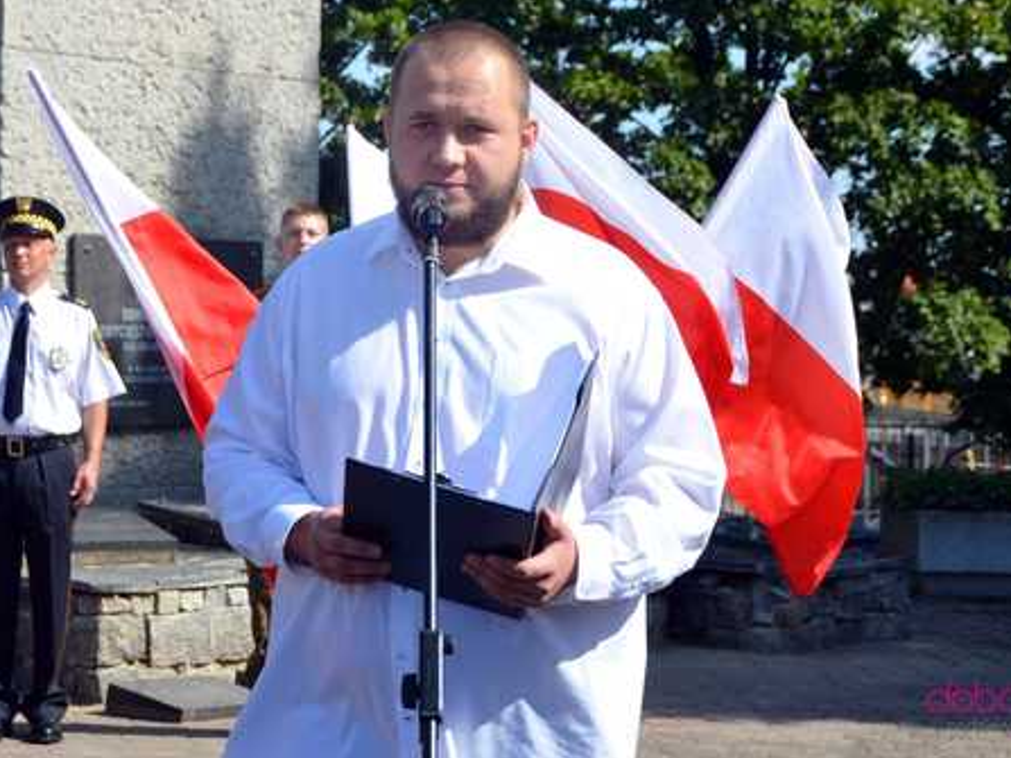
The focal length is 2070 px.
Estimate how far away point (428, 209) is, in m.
2.99
